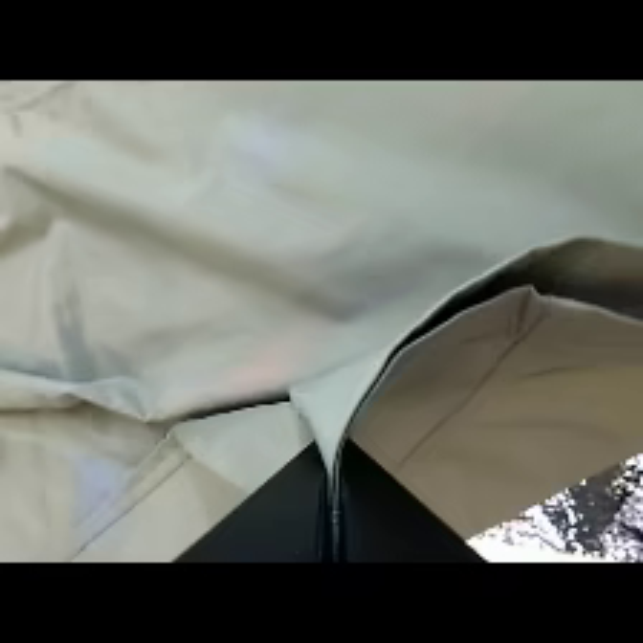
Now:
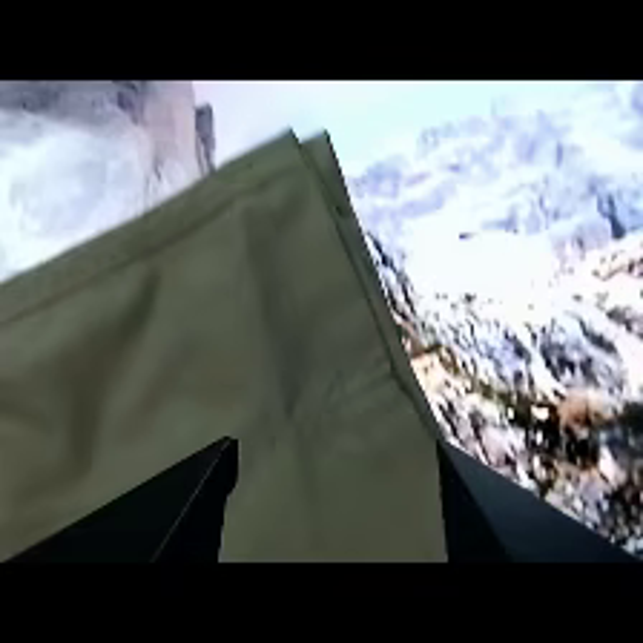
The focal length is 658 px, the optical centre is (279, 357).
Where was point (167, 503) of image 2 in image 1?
on the gripper
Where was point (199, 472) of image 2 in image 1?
on the gripper
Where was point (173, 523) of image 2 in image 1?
on the gripper
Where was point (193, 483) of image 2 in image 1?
on the gripper
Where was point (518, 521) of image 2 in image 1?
on the gripper
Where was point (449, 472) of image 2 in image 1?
on the gripper
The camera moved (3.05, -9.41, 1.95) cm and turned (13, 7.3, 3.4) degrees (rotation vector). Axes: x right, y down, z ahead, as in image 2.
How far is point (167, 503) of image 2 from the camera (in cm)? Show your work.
In image 1: it moves with the camera, so can't triangulate
Estimated depth ~ 12.4 cm
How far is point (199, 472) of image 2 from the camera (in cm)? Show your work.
In image 1: it moves with the camera, so can't triangulate
Estimated depth ~ 14.0 cm
